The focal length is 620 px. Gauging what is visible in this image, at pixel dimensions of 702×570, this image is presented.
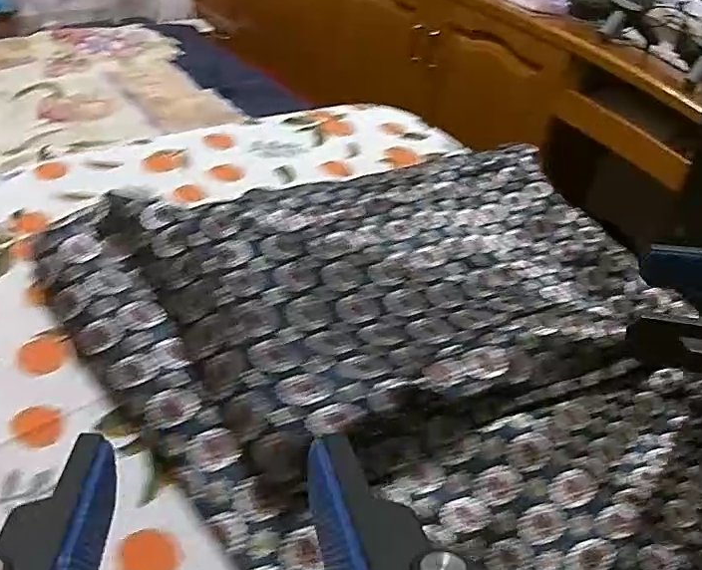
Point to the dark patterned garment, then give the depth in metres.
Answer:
(381, 310), 0.270 metres

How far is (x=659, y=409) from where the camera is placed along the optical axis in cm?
28.0

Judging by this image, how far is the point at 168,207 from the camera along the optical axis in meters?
0.276

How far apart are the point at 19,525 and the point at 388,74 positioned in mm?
1642

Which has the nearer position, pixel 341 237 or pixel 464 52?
pixel 341 237

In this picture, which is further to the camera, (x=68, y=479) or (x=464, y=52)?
(x=464, y=52)

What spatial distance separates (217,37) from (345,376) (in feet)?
7.068

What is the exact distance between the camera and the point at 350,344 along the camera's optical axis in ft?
0.807

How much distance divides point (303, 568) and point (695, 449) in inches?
7.92

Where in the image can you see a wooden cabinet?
(381, 31)

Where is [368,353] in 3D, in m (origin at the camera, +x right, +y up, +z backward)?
(0.007, -0.027, -0.243)

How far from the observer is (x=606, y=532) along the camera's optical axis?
0.217 metres

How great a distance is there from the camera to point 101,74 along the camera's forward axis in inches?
43.30

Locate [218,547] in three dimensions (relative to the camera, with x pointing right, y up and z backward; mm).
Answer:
(-42, -90, -192)

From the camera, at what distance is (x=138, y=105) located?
1.025 meters

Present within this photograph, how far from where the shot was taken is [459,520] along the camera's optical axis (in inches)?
8.25

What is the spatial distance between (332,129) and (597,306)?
0.231 m

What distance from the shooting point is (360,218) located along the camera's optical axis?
0.332 metres

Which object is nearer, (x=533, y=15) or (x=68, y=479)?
(x=68, y=479)
